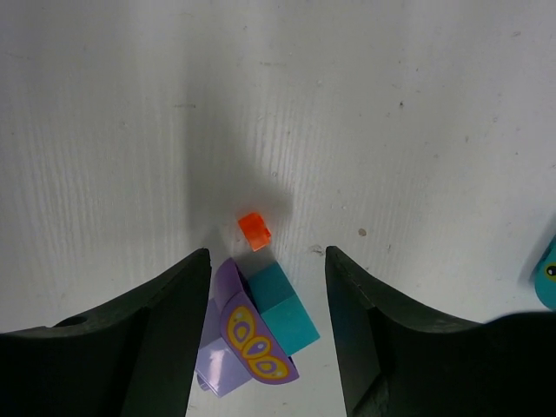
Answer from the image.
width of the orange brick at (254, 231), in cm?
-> 1.2 cm
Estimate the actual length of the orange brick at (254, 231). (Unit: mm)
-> 18 mm
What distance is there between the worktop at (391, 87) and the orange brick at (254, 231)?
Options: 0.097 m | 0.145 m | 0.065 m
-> 0.097 m
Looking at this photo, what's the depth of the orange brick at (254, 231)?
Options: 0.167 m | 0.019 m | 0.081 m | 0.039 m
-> 0.167 m
